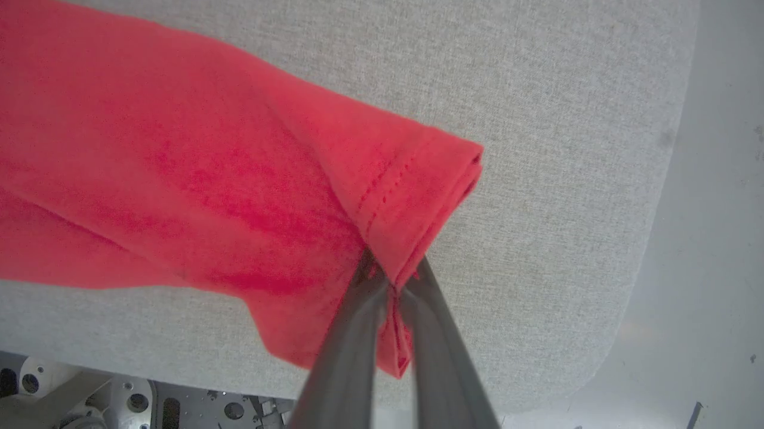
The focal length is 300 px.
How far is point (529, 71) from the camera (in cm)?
15.8
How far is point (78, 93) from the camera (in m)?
0.123
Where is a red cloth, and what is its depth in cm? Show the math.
Position in the image: (205, 176)
Edges: (181, 285), (249, 55)
Size in pixels = sqrt((249 - 181)^2 + (285 - 55)^2) = 240 px
Physical size: about 10.7 cm
Depth = focal length * physical size / size in pixels = 300 * 10.7 / 240 = 13.4 cm
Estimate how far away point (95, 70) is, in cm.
12.3
